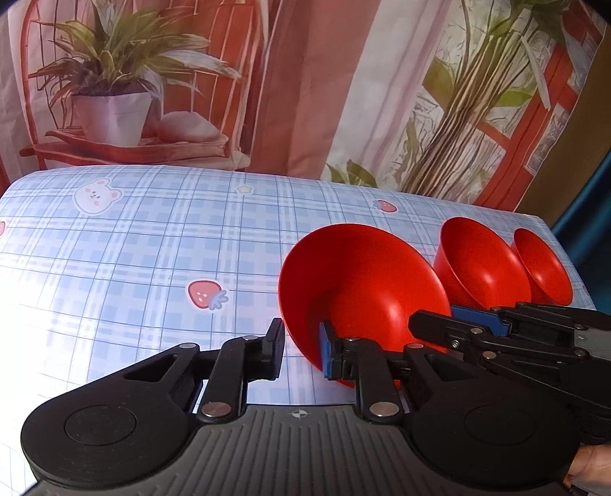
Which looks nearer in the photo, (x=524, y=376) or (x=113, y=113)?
(x=524, y=376)

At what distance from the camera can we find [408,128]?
37.4 cm

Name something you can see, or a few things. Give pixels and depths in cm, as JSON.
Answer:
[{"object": "tablecloth", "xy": [152, 244], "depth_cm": 22.8}]

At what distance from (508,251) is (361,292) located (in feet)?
0.62

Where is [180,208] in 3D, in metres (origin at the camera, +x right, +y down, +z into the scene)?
(-0.117, -0.049, 0.262)

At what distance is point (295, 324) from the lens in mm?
171

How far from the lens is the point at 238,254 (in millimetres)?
242

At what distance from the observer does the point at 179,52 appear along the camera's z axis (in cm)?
27.0

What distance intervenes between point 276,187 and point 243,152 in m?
0.14

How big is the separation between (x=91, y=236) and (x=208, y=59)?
0.25 meters

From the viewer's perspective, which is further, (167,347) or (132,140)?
(132,140)

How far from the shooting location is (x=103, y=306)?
0.18 m

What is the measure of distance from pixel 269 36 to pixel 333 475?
1.266ft

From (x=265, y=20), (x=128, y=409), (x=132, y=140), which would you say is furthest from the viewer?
(x=132, y=140)

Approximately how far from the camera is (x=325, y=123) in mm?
377

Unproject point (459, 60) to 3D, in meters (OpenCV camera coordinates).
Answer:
(0.221, -0.274, 0.279)

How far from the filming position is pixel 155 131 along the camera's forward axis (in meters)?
0.35

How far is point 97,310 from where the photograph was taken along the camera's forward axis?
178 millimetres
